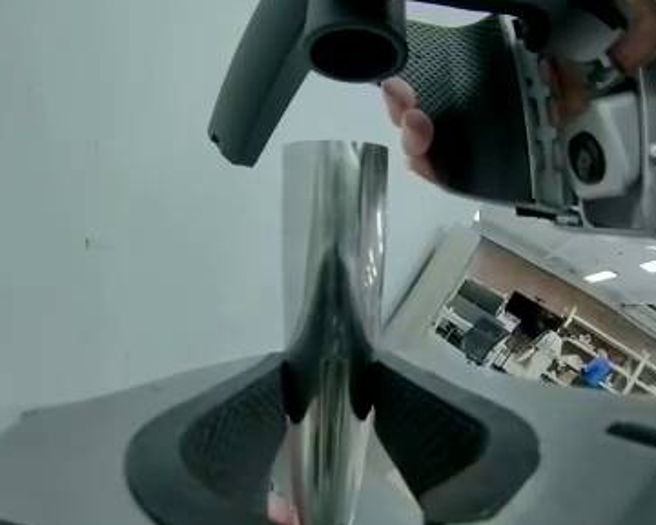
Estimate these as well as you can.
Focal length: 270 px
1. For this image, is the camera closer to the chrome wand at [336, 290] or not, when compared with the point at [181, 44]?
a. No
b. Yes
b.
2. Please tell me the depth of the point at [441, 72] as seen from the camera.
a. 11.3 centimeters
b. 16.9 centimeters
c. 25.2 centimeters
a.
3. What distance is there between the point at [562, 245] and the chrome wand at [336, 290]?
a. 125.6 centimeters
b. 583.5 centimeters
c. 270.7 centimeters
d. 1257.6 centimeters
b.
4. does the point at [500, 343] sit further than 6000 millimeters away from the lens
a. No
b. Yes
a.
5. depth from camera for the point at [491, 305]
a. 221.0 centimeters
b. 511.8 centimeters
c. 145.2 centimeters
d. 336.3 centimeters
d.
